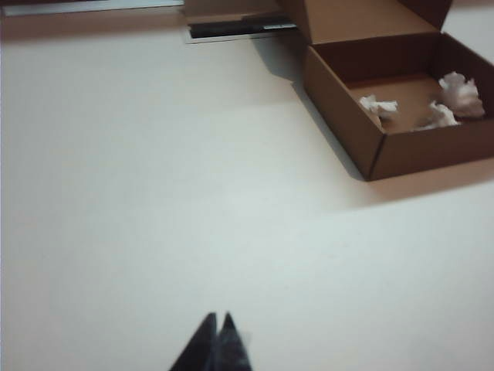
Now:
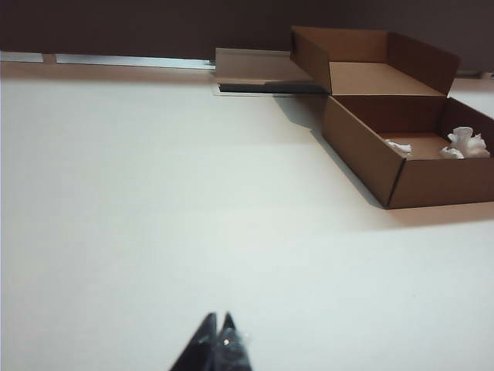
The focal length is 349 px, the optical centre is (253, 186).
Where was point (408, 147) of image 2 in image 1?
[394, 104]
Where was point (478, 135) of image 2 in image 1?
[471, 81]
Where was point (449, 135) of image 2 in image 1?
[440, 81]
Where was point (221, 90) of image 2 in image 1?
[193, 35]
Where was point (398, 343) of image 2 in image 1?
[369, 336]
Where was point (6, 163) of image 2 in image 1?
out of view
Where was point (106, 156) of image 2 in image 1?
[74, 143]
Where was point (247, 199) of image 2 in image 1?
[225, 184]
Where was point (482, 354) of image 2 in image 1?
[448, 340]
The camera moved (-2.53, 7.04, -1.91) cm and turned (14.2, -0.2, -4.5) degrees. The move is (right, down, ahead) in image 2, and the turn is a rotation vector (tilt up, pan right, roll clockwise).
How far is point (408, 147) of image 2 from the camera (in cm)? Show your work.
Match in image 1: (394, 104)
Lens distortion: small
With the camera's turn undone = (394, 104) rotated by (-14.2, 0.2, 4.5) degrees = (395, 203)
Disparity in y = 203 - 147 = 56 px
Pixels from centre = 203 - 186 = 17 px
Depth = (focal length * move down - pixels from centre * move ahead) / disparity = (349 * 7.04 - 17 * (-1.91)) / 56 = (2456.96 - (-32.47)) / 56 = 2489.43 / 56 = 44.5 cm
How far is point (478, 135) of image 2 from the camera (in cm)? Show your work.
Match in image 1: (471, 81)
Lens distortion: small
With the camera's turn undone = (471, 81) rotated by (-14.2, 0.2, 4.5) degrees = (469, 187)
Disparity in y = 187 - 135 = 52 px
Pixels from centre = 187 - 186 = 1 px
Depth = (focal length * move down - pixels from centre * move ahead) / disparity = (349 * 7.04 - 1 * (-1.91)) / 52 = (2456.96 - (-1.91)) / 52 = 2458.87 / 52 = 47.3 cm
